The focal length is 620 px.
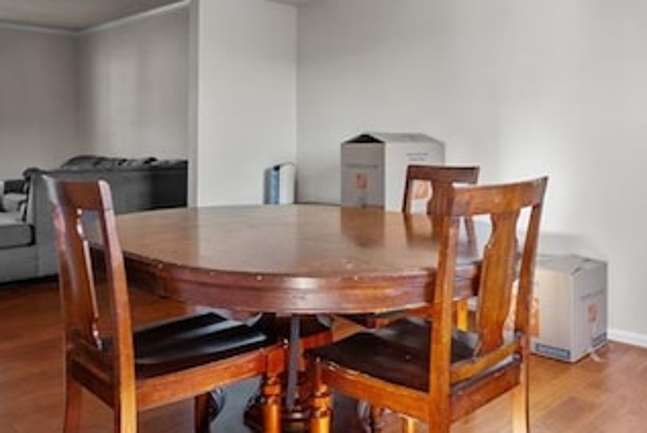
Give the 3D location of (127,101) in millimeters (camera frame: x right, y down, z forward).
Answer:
(-2169, -1318, 7087)

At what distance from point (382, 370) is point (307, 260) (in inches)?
14.0

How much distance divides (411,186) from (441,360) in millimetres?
1310

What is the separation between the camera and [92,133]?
25.4 ft

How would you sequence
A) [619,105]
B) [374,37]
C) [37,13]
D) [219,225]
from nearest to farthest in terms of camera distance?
1. [219,225]
2. [619,105]
3. [374,37]
4. [37,13]

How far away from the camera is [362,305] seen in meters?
1.49

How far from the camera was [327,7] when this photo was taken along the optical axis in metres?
4.64

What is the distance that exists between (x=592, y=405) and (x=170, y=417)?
164cm

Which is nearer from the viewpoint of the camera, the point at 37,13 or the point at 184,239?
the point at 184,239

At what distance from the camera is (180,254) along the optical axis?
1.69m

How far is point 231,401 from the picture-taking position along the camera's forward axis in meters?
2.51

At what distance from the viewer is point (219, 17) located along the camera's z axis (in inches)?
175

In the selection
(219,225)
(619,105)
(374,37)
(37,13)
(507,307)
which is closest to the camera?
(507,307)

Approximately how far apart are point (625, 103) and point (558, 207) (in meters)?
0.68

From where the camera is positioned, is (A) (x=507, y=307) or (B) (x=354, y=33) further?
(B) (x=354, y=33)

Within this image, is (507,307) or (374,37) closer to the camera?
(507,307)

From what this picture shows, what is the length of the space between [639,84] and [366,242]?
199 centimetres

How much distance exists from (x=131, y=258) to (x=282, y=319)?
0.53m

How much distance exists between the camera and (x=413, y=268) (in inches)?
59.1

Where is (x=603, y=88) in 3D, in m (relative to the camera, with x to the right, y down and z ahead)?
(1.49, -0.68, 3.10)

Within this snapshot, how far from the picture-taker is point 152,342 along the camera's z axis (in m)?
1.89

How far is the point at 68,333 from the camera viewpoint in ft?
6.30

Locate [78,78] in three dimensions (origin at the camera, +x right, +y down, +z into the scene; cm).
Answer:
(-303, -175, 794)
